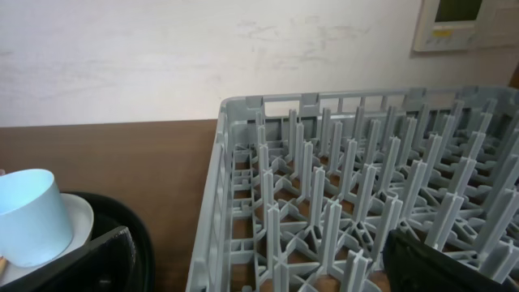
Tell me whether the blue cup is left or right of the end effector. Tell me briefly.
Hmm, left.
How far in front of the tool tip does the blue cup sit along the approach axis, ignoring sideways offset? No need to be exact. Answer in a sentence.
I'd say 12 centimetres.
